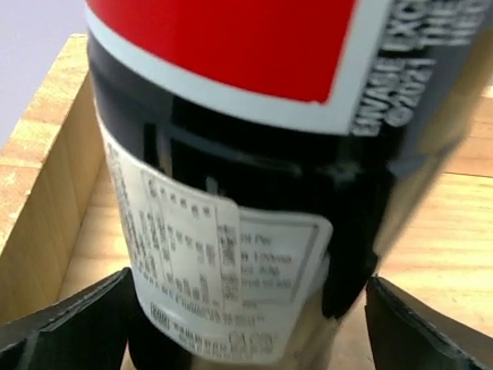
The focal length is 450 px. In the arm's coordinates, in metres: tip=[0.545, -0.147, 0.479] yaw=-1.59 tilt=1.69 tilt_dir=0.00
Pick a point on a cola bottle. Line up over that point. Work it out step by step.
Cola bottle: at (287, 98)
Where the gripper would land: (237, 335)
Gap right in the picture ≈ -0.007 m (as if seen from straight overhead; perspective puts the point's pixel right of the landing spot)
Gap up in the picture ≈ -0.045 m (as if seen from straight overhead; perspective puts the point's pixel above the landing spot)
Picture right, in the arm's axes = (cos(yaw), sin(yaw)) = (cos(-1.59), sin(-1.59)) = (-0.019, -1.000)
Picture up, in the arm's axes = (-sin(yaw), cos(yaw)) = (1.000, -0.019)
Move = gap right × picture right + gap up × picture up = -0.007 × (-0.019, -1.000) + (-0.045) × (1.000, -0.019) = (-0.045, 0.008) m
New position = tip + move = (0.545, -0.147) + (-0.045, 0.008) = (0.500, -0.139) m
Length of the move = √((-0.045)² + 0.008²) = 0.046 m
Already lined up (within 0.02 m)? 0.046 ≥ 0.02, so no
